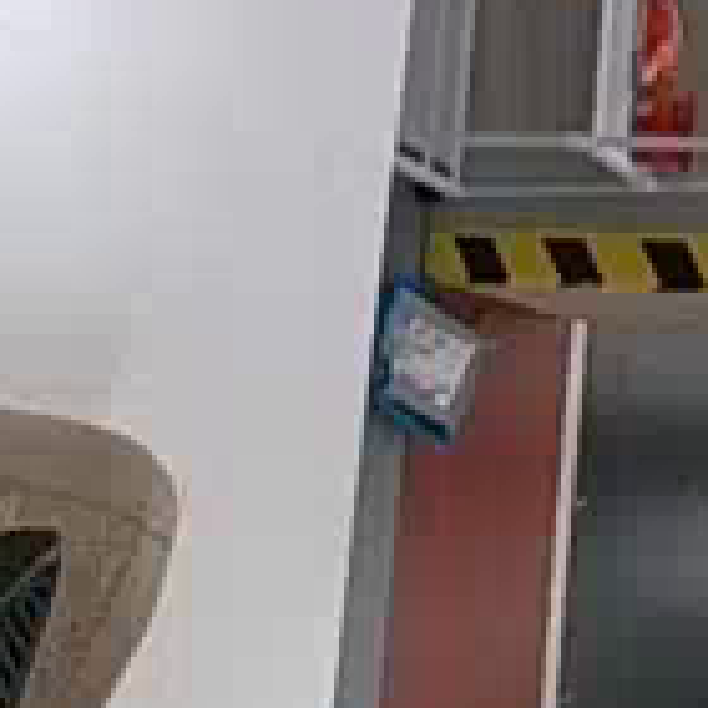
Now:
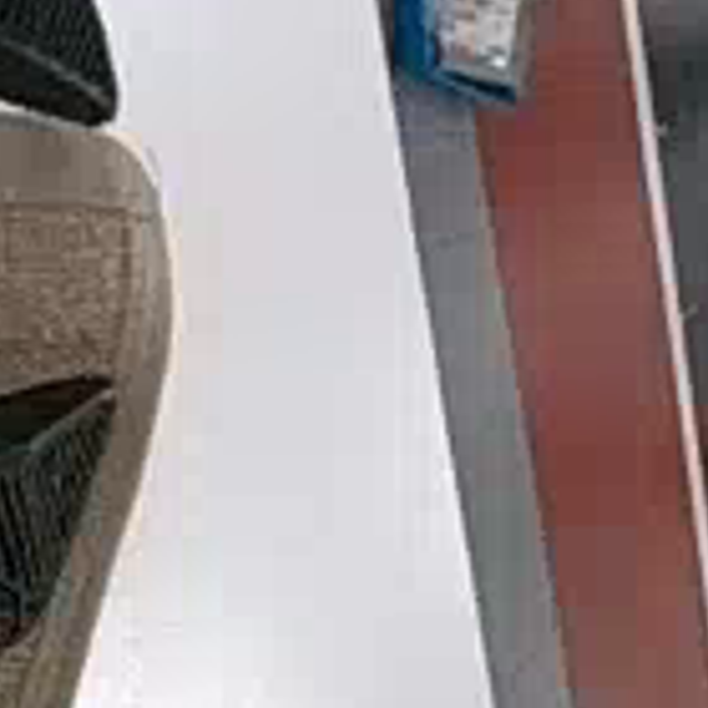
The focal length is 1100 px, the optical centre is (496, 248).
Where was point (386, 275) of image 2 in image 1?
[313, 616]
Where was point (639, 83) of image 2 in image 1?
[568, 451]
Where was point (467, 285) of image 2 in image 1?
[354, 614]
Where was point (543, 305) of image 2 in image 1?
[423, 653]
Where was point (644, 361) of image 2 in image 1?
out of view
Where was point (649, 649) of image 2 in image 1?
out of view
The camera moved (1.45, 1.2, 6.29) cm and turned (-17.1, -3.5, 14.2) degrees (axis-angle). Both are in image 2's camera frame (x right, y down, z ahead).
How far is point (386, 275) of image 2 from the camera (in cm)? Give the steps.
In image 1: (313, 616)
Lens distortion: small
With the camera's turn undone = (313, 616) rotated by (17.1, 3.5, -14.2) degrees = (440, 300)
Shift in x = 440 - 386 = 54 px
Pixels from centre = 440 - 496 = -56 px
Depth = (focal length * move right - pixels from centre * move ahead) / shift = (1100 * 1.45 - (-56) * 6.29) / 54 = (1595 - (-352.24)) / 54 = 1947.24 / 54 = 36.1 cm
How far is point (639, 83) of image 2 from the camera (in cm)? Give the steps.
In image 1: (568, 451)
Lens distortion: small
With the camera's turn undone = (568, 451) rotated by (17.1, 3.5, -14.2) degrees = (642, 91)
Shift in y = 91 - 83 = 8 px, too small to triangulate
Depth: about 285.3 cm
